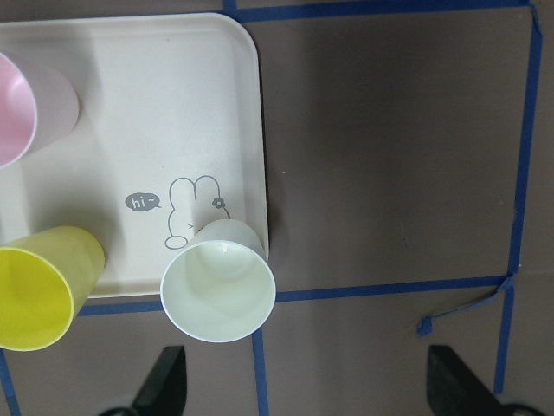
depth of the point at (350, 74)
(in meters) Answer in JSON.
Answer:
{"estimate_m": 0.32}
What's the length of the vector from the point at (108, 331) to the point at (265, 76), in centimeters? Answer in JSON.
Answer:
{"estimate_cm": 27}
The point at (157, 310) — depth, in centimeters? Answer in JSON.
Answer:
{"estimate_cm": 36}
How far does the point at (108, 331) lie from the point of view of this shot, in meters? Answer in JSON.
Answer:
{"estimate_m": 0.37}
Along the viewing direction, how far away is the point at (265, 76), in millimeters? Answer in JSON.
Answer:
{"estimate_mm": 315}
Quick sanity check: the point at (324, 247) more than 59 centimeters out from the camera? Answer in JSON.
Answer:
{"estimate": false}
